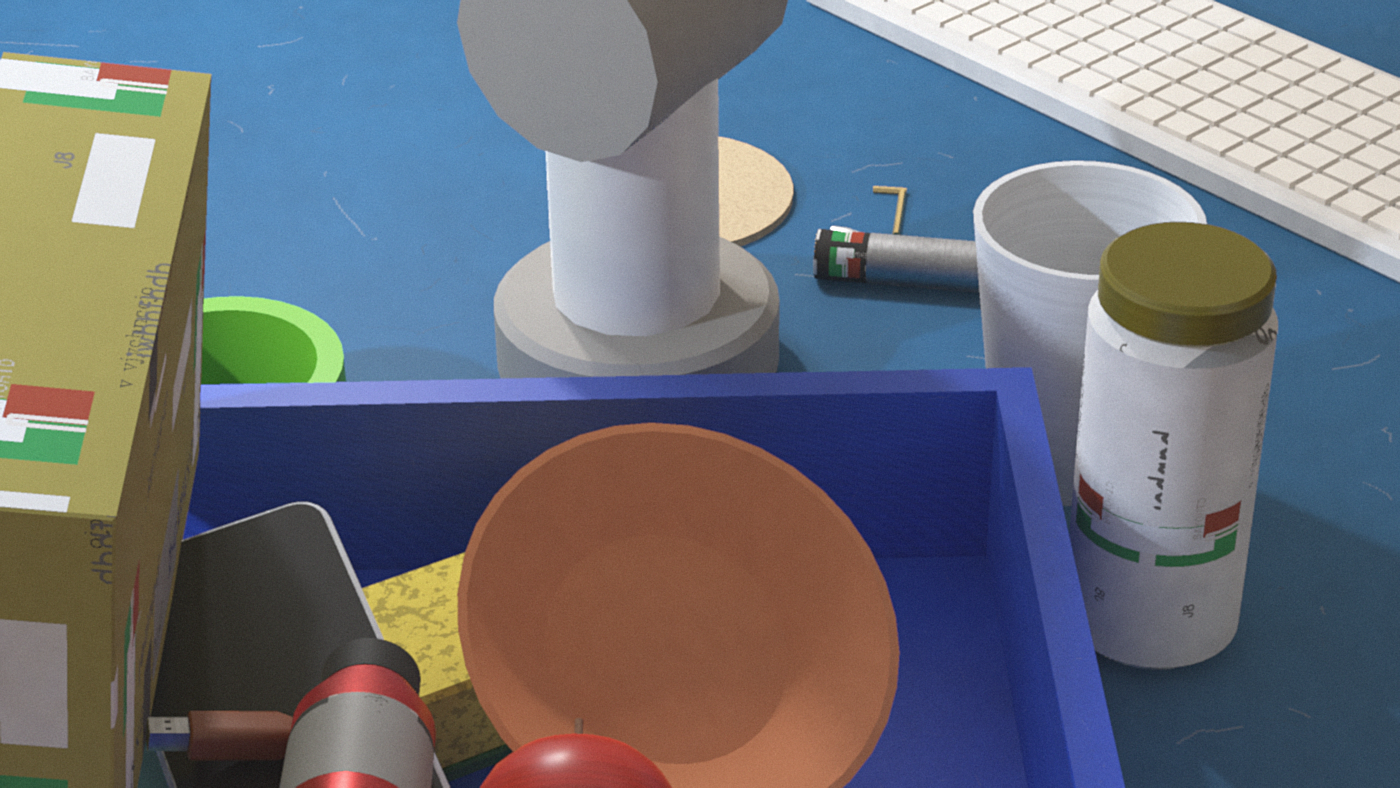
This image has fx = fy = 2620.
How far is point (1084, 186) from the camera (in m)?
0.967
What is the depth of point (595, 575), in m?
0.829
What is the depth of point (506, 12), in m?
0.929
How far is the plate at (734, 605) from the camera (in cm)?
83.9
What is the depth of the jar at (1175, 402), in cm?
89.3
